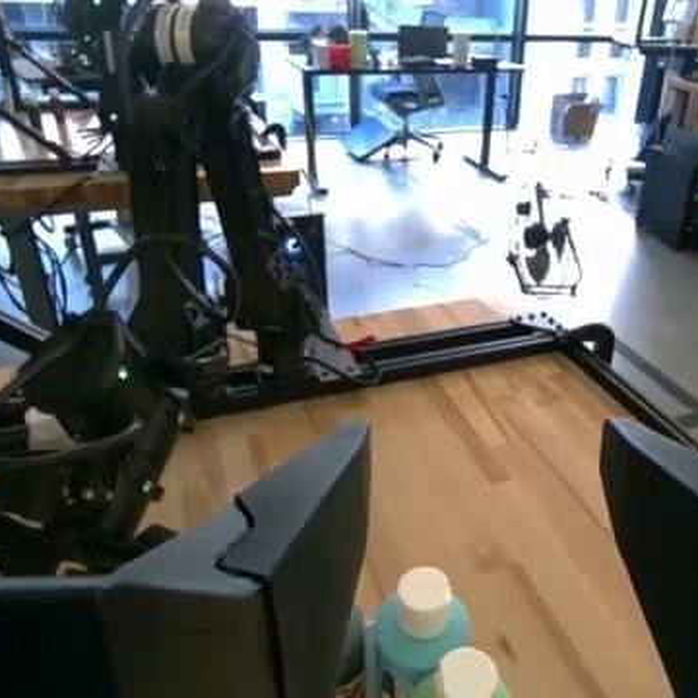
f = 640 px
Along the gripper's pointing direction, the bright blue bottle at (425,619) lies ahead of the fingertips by 14.5 centimetres.
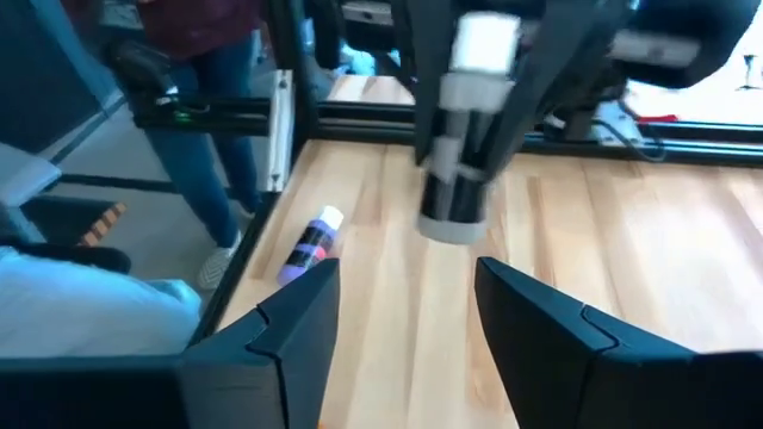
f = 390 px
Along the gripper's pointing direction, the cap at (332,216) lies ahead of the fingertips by 29.7 centimetres.
